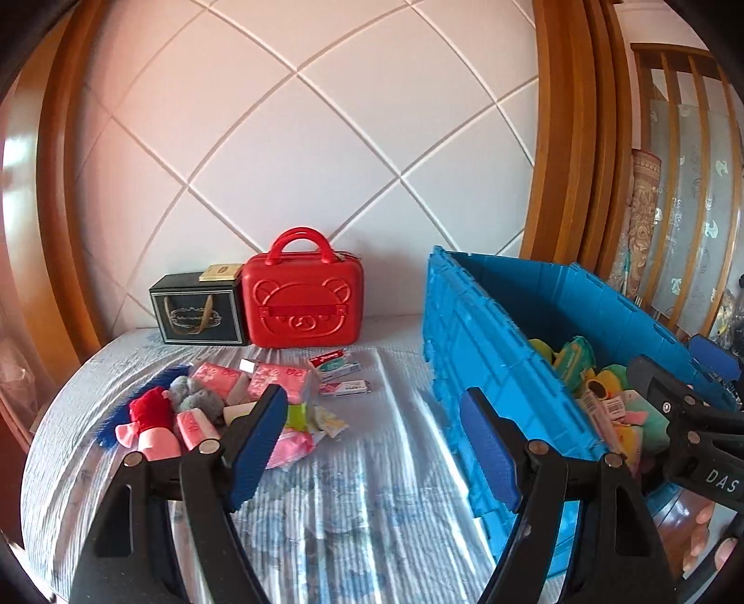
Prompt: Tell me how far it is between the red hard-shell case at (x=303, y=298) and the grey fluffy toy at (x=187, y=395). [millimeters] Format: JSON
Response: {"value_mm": 337}

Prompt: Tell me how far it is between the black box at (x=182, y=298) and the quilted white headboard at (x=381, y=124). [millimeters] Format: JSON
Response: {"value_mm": 697}

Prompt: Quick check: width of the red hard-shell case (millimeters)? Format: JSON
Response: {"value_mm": 286}

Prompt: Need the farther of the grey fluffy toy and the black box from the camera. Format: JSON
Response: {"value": "black box"}

